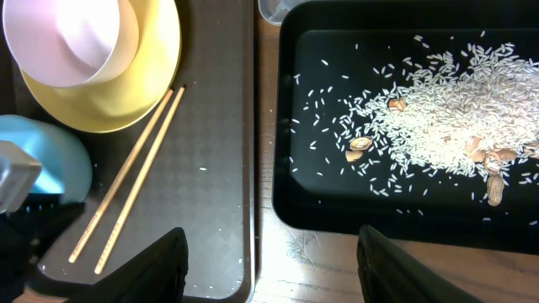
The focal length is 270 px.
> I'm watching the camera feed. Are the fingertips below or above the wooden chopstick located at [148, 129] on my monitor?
Below
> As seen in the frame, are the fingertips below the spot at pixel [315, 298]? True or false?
False
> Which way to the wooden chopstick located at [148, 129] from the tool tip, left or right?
Left
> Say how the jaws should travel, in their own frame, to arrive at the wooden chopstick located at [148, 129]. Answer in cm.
Left by 12.7 centimeters, then down by 2.9 centimeters, then forward by 20.0 centimeters
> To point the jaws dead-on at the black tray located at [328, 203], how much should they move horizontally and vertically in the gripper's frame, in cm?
Right by 5.9 centimeters, then down by 8.7 centimeters
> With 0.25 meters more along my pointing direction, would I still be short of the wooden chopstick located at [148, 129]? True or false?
False
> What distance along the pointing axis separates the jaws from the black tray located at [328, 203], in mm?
Around 150 millimeters
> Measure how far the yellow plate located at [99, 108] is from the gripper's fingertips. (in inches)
Around 11.0 inches
